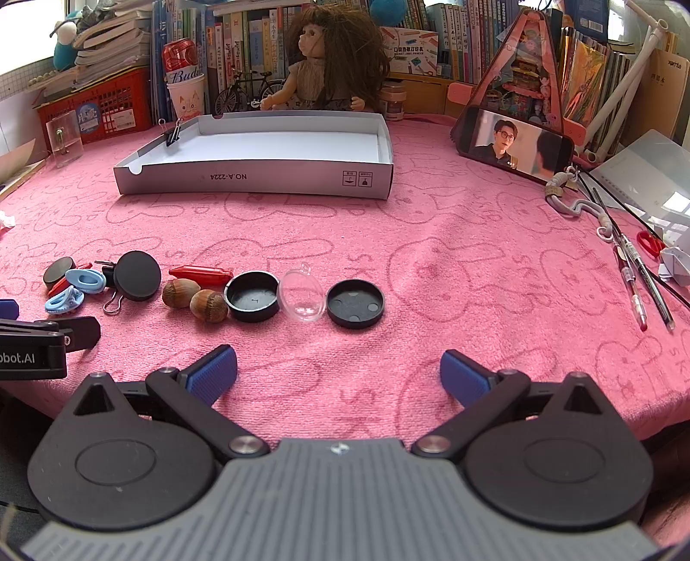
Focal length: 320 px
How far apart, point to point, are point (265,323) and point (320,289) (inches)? about 1.5 inches
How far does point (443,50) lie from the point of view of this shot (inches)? about 19.7 inches
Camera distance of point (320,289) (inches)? about 7.4 inches
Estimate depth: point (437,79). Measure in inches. about 20.8 inches
